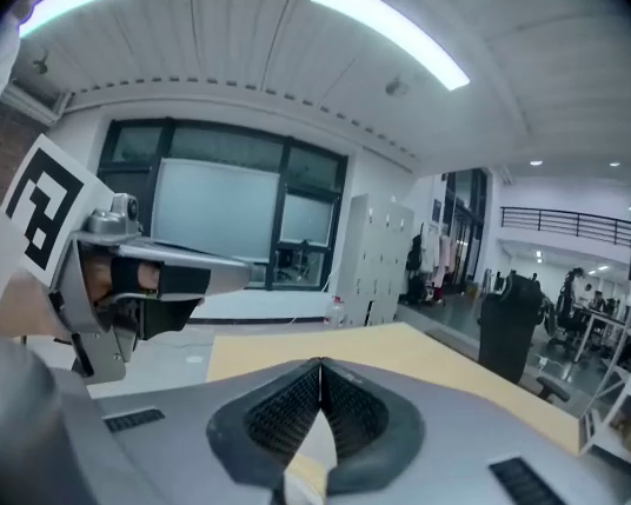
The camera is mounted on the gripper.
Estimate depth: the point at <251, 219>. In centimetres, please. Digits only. 235
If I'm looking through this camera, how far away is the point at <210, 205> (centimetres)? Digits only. 214
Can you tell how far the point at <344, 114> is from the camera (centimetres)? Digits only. 206
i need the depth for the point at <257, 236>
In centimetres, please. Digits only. 240
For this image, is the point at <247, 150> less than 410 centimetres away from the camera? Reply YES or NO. YES
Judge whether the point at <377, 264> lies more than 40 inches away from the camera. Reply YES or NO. YES
